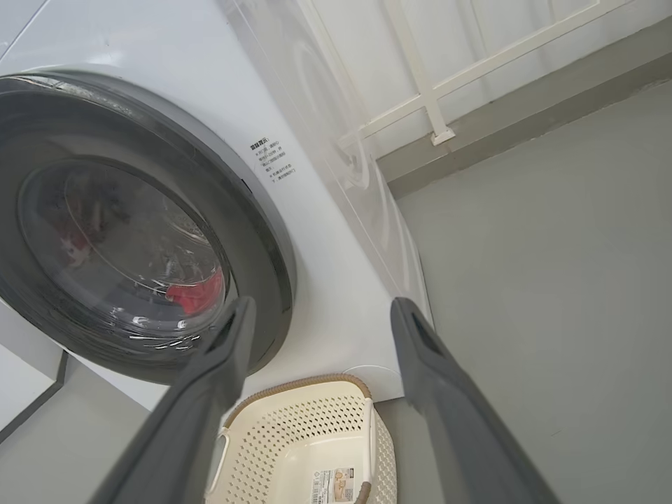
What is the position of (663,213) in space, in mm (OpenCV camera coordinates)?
(584, -68, 628)

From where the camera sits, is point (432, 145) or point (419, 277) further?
point (432, 145)

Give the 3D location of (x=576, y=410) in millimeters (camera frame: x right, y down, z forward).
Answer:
(315, 208, 462)

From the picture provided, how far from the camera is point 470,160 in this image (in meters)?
1.126

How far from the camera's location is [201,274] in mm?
554

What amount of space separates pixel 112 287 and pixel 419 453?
55.9 cm

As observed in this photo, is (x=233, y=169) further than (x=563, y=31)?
No

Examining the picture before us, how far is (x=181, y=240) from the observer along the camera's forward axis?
52.8 cm

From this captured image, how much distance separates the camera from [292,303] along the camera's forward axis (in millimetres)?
416

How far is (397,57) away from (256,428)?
1093mm

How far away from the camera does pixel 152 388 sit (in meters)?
0.627

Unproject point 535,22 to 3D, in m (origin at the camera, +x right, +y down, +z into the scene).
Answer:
(0.596, -0.689, 1.035)

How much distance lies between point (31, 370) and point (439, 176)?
76.86 inches

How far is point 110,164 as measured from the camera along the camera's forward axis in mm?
343

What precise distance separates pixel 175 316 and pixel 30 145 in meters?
0.323

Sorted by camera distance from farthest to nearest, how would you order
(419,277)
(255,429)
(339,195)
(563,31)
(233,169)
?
(563,31) → (419,277) → (255,429) → (339,195) → (233,169)

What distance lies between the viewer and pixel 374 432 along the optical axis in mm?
427

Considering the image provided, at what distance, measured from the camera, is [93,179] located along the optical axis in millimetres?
445

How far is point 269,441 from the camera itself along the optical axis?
609 mm

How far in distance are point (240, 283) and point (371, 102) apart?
94.4 cm

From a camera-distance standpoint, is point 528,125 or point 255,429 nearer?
point 255,429

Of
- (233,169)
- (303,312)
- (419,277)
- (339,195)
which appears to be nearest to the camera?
(233,169)

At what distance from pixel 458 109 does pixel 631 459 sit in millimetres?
1136
